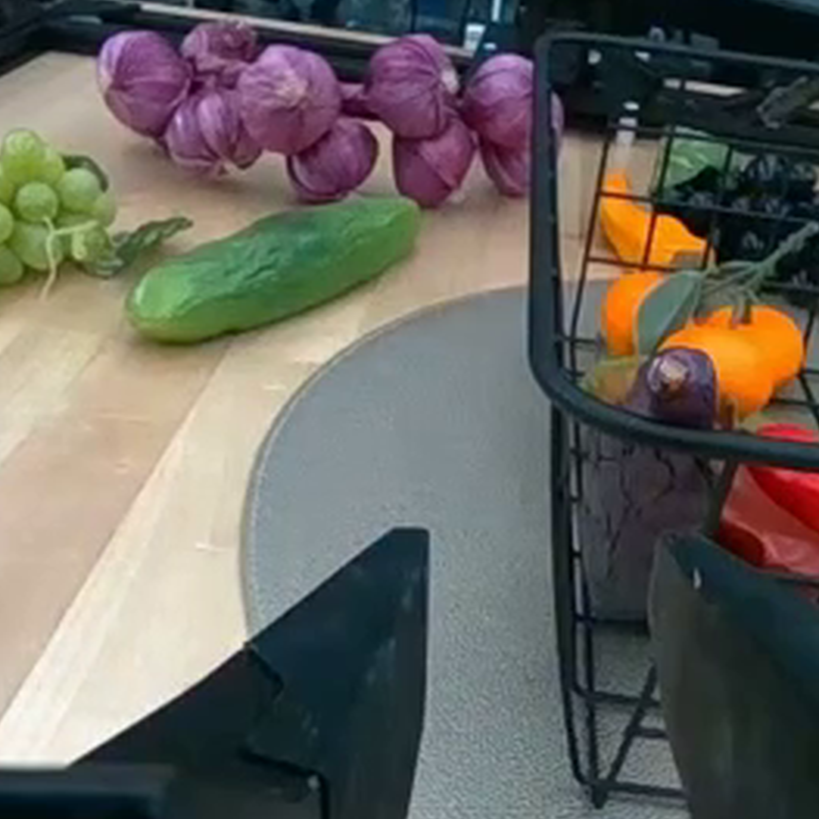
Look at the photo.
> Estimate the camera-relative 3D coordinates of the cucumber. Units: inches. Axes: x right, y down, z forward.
(-3.3, -2.0, 16.6)
